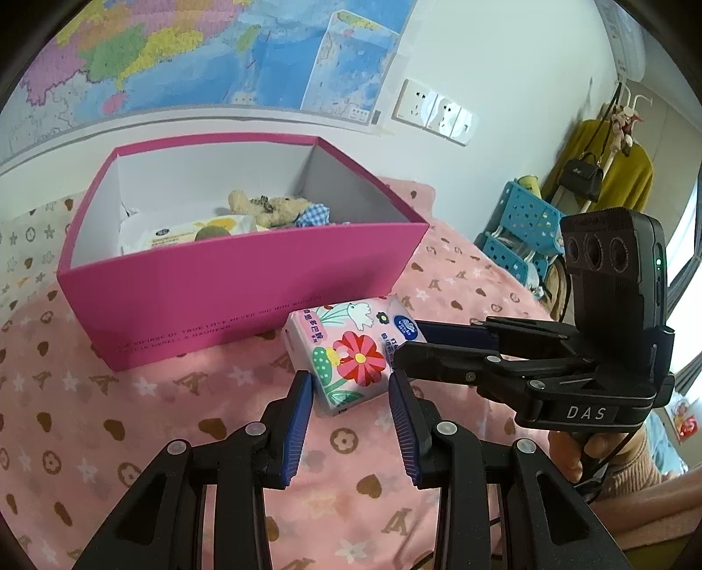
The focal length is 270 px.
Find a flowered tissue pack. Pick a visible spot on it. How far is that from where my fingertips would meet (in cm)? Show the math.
Where the fingertips would meet: pixel (351, 378), depth ~ 13.1 cm
Flowered tissue pack: pixel (347, 345), depth ~ 12.8 cm
Ahead = object depth - fingertip depth = 12.8 - 13.1 = -0.3 cm
Right of the fingertips ~ -0.2 cm
Down from the fingertips ~ -1.7 cm
Total distance = sqrt(ahead**2 + right**2 + down**2) = sqrt((-0.3)**2 + (-0.2)**2 + (-1.7)**2) = 1.7 cm
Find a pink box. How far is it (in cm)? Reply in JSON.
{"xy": [152, 305], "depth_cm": 13.4}
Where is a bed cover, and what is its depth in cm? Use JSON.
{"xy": [354, 487], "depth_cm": 15.6}
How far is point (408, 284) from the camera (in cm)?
33.7
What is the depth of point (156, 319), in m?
0.144
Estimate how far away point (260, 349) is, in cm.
21.4
